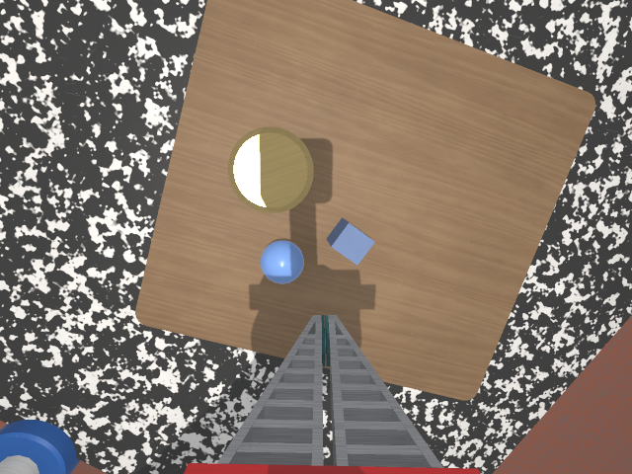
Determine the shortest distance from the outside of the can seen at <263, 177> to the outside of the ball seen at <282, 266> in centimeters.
4
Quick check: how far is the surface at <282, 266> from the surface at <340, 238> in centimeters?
6
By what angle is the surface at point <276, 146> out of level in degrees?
0
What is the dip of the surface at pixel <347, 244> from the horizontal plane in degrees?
0
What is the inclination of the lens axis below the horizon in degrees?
79
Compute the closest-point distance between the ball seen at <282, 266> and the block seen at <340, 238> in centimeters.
3
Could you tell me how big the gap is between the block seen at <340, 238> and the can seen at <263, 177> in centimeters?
5
